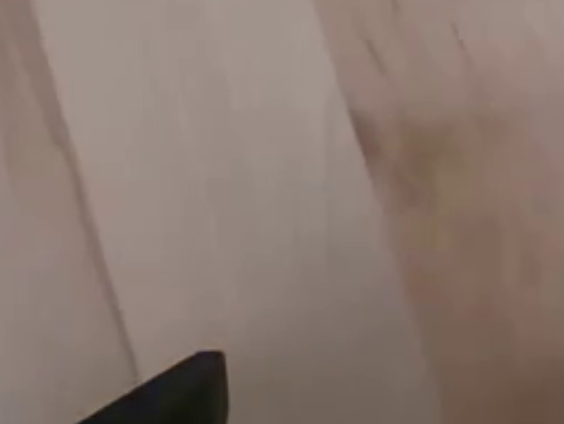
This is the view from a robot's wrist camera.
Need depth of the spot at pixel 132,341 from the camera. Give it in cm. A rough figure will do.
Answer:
About 12 cm.
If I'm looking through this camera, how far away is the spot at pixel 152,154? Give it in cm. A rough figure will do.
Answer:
About 12 cm.
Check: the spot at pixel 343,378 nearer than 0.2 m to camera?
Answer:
Yes.
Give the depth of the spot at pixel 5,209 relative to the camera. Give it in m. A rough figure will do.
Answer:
About 0.13 m.
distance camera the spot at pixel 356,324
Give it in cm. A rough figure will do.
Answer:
About 12 cm.
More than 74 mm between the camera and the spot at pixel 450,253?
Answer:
Yes.
